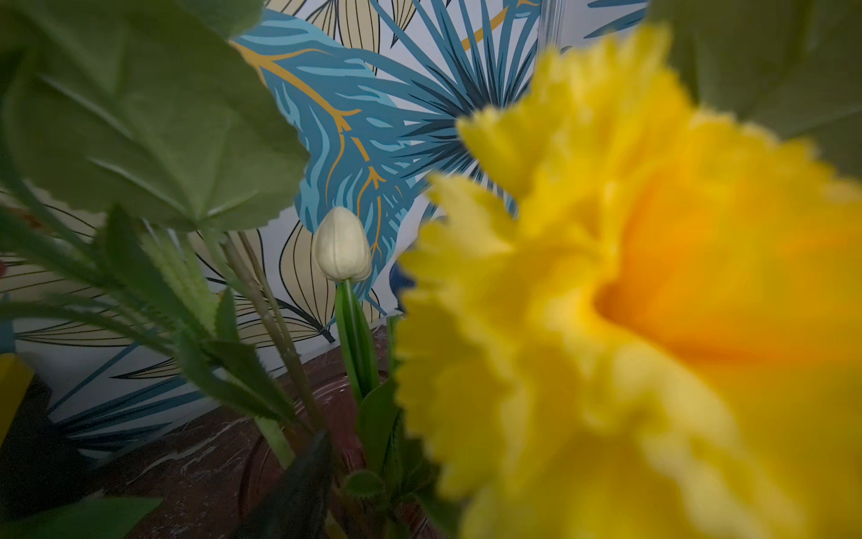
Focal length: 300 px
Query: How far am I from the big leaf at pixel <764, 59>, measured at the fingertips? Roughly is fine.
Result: The gap is 0.12 metres.
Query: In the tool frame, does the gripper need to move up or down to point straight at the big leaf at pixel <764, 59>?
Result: You'd move up.
